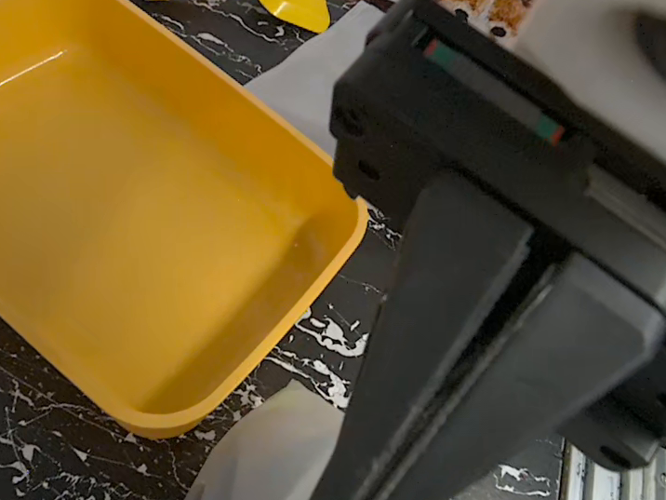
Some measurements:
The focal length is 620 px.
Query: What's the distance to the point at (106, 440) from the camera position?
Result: 412mm
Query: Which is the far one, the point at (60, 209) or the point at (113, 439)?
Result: the point at (60, 209)
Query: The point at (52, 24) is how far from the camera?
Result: 542mm
